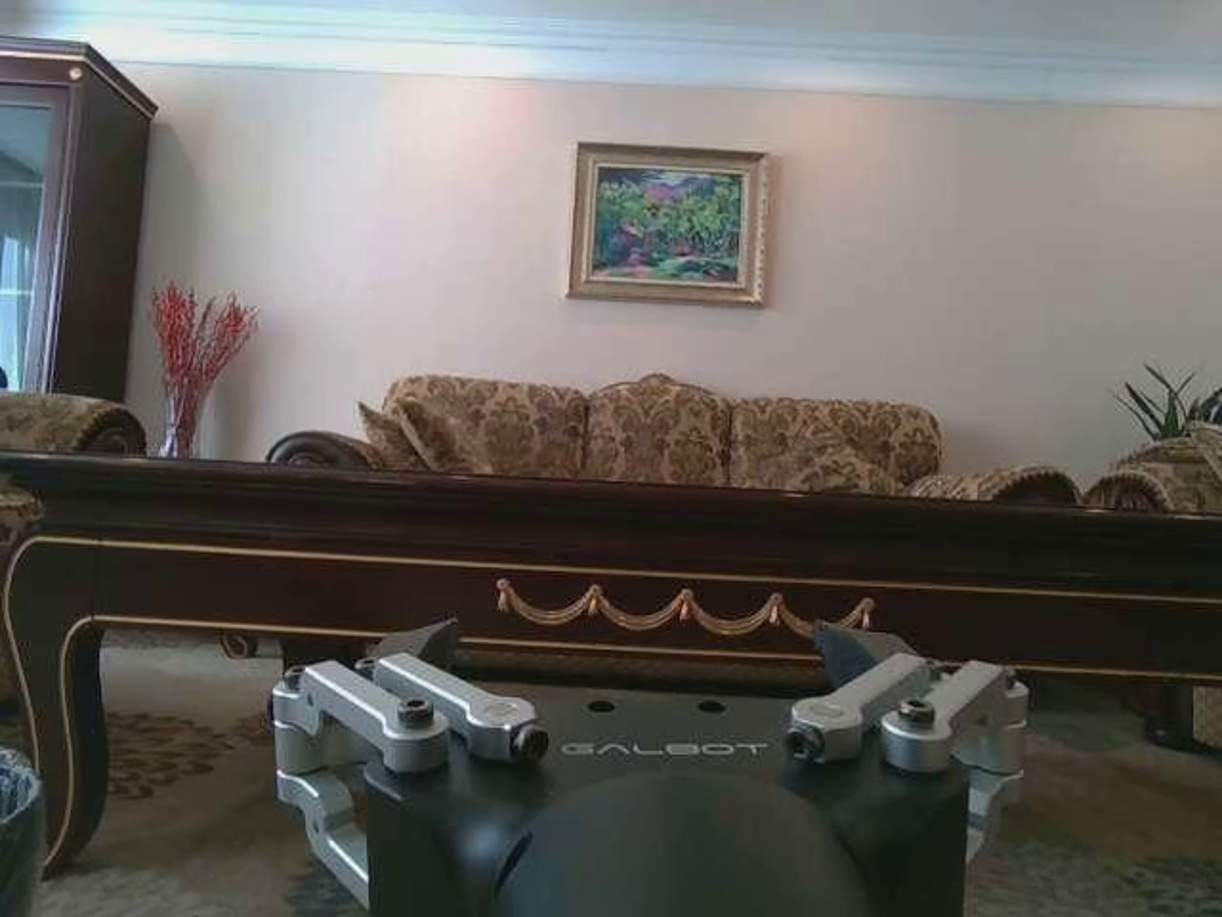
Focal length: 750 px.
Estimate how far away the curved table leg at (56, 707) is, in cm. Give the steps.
Physical size ≈ 39.7 cm
Opposite edges: (49, 537), (63, 865)
Apparent size = √((63 - 49)² + (865 - 537)²) = 328 px
Depth = focal length · physical size / apparent size = 750 · 39.7 / 328 = 90.8 cm
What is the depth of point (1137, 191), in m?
3.073
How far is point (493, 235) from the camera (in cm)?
308.8
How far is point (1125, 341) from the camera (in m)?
3.015
